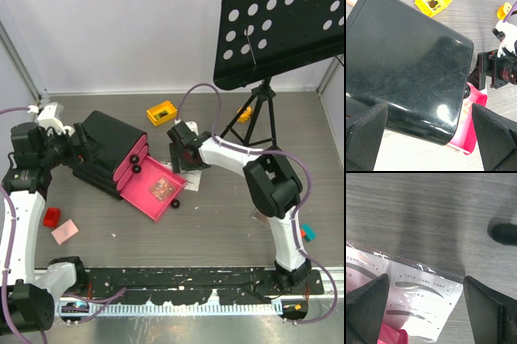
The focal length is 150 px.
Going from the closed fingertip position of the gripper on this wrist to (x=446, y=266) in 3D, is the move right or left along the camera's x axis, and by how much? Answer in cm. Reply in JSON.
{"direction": "right", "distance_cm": 2.0}

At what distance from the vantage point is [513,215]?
137mm

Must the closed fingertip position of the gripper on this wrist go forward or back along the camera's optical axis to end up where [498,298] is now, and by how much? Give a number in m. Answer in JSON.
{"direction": "back", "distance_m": 0.061}

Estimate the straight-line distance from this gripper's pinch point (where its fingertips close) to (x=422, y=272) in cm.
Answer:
0.7

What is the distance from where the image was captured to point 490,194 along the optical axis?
0.129 metres

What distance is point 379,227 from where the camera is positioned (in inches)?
5.24

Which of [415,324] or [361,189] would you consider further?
[415,324]

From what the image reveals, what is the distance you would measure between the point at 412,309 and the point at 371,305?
70mm

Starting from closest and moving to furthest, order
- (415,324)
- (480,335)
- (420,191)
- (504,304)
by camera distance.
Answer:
(504,304) < (480,335) < (420,191) < (415,324)

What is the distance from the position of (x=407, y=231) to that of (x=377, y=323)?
7.9cm

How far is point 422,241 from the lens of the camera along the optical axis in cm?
14.0

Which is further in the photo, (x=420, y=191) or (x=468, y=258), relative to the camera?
(x=468, y=258)

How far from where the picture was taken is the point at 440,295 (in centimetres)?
16.2

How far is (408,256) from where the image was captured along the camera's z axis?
0.473 ft

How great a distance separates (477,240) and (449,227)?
3.0 cm

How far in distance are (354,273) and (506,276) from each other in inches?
6.01

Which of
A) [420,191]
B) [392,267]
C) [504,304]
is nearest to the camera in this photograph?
[504,304]

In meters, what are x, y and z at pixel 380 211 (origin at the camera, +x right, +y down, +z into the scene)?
(-0.043, -0.040, 0.129)

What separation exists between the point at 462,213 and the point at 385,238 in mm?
71

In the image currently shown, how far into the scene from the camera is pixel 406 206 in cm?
12.9

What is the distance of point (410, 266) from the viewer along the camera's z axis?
14.8 cm

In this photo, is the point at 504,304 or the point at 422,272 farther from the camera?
the point at 422,272

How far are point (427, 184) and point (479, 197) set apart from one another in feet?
0.145

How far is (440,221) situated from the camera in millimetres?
135

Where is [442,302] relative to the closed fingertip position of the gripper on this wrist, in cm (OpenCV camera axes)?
(1.8, 2.8, 1.6)

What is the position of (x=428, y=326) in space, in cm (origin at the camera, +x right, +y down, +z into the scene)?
(-0.3, 7.8, 17.5)

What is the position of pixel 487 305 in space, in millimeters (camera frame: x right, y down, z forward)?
(33, 28, 91)
